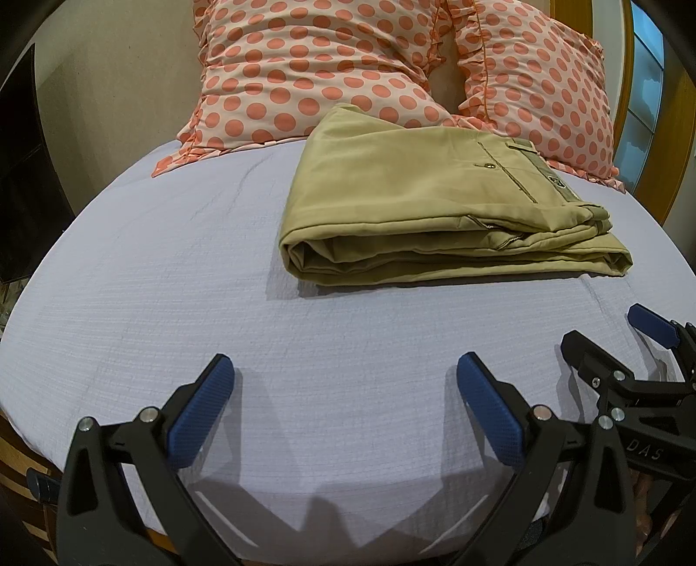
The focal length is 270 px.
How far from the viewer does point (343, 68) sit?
30.9cm

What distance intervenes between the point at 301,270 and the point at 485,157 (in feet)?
0.788

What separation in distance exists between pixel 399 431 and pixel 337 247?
0.308 ft

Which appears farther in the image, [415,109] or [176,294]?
[415,109]

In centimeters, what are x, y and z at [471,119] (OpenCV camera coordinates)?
(21.8, -28.9, 36.5)

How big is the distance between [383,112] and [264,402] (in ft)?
1.229

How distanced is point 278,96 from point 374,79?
0.482 feet

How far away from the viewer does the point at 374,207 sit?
0.132 metres

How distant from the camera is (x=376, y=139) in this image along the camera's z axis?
0.643 ft

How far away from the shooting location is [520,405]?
67 mm

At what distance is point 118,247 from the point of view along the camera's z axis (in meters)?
0.181

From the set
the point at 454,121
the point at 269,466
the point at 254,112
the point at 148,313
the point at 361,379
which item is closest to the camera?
the point at 269,466

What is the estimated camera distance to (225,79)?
286 millimetres

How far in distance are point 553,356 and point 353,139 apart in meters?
0.205

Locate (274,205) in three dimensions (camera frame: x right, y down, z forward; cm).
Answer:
(-6.0, -6.6, 20.9)

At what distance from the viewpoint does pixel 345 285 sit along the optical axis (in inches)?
5.86

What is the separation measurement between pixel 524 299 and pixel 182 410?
185 mm

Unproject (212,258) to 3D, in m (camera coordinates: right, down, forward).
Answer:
(-0.091, -0.019, 0.167)

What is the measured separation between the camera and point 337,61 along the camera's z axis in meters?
0.298

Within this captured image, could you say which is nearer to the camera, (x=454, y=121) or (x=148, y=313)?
(x=148, y=313)

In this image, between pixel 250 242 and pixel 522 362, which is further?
pixel 250 242

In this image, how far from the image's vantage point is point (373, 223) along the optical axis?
126 millimetres

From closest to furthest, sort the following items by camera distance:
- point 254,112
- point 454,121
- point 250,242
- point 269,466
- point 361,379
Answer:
point 269,466 → point 361,379 → point 250,242 → point 254,112 → point 454,121
